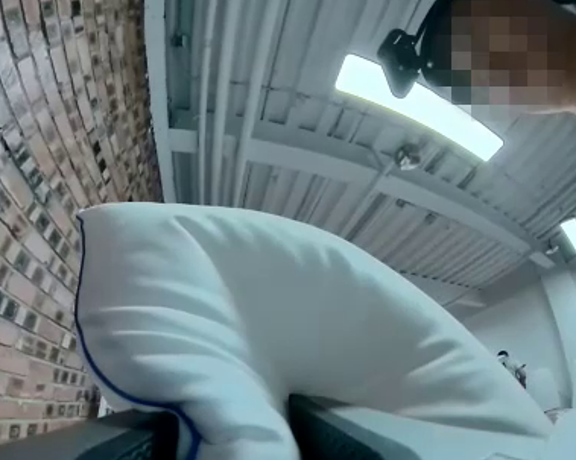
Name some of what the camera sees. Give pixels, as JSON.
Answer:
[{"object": "cushion", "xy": [233, 431]}]

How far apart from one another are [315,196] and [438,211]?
1.158m

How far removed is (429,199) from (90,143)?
2218 millimetres

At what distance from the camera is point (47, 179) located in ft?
1.393

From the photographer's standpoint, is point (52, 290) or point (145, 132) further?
point (145, 132)

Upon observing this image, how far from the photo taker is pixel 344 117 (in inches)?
71.50

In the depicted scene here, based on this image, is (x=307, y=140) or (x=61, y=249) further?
(x=307, y=140)

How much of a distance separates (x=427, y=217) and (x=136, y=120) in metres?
2.818

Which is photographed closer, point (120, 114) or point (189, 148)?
point (120, 114)

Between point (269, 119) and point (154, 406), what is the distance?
198.8 cm

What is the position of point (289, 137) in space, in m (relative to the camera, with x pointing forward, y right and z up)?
(1.765, 0.023, 0.704)

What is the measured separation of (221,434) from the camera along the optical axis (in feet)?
0.177

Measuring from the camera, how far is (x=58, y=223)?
0.477 metres

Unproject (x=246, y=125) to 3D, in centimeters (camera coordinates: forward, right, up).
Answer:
(142.4, -23.7, 66.6)

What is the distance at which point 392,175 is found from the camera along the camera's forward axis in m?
1.746

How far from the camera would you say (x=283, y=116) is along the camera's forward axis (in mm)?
1792

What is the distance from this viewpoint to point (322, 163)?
169.7 centimetres

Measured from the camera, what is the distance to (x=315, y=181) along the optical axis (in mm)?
2292
